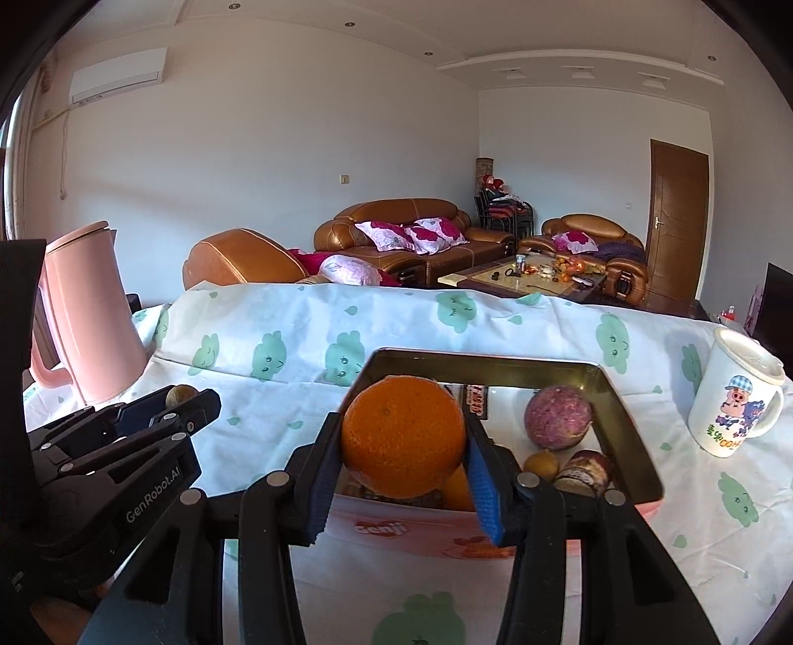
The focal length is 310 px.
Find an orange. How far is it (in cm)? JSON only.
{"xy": [403, 441], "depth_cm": 9.3}
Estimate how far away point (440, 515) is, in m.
0.118
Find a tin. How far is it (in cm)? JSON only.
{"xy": [629, 437], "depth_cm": 15.5}
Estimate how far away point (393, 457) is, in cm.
9.1
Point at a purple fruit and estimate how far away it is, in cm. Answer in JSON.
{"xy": [558, 418], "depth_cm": 17.8}
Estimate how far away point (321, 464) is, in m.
0.080
